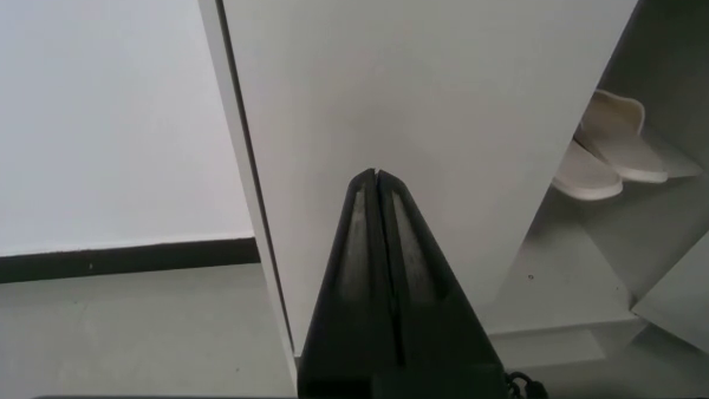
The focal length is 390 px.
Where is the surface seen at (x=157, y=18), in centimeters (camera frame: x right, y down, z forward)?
(-22.8, -21.0, 43.7)

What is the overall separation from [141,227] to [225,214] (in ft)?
0.489

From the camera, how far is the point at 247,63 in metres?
0.204

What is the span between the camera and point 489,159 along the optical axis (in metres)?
0.283

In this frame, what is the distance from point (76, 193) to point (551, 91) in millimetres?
663

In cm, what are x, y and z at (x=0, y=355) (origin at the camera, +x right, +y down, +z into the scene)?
(-57.6, 25.5, 60.9)

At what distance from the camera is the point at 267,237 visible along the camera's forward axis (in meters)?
0.293

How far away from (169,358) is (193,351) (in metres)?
0.037

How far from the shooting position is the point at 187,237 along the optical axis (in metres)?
0.681

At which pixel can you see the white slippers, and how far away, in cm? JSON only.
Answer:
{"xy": [612, 148], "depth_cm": 42.7}

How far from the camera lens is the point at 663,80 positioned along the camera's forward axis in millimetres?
484

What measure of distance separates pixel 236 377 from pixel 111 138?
1.316ft

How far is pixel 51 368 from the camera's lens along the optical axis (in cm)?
59.5

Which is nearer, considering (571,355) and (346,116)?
(346,116)

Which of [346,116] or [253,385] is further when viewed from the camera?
[253,385]

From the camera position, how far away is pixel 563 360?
2.021 feet

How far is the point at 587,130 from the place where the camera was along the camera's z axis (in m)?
0.449

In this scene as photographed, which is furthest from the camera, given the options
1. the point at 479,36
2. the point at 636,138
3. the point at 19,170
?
the point at 19,170
